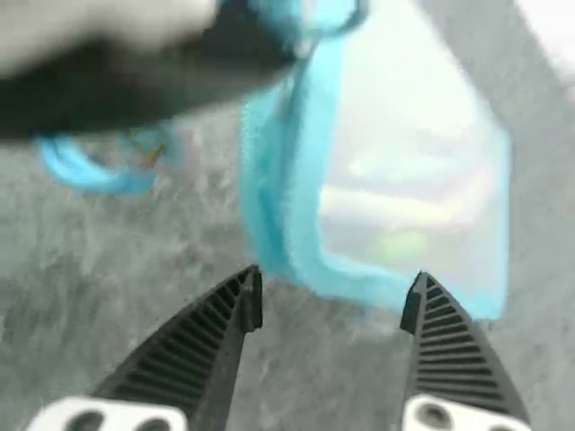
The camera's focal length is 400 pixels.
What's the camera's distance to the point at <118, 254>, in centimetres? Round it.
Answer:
18 centimetres
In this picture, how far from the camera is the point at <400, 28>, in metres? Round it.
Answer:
0.30 metres
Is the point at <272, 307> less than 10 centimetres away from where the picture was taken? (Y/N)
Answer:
N
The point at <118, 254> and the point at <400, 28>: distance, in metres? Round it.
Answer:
0.25 metres
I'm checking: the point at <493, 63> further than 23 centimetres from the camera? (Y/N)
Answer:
Y
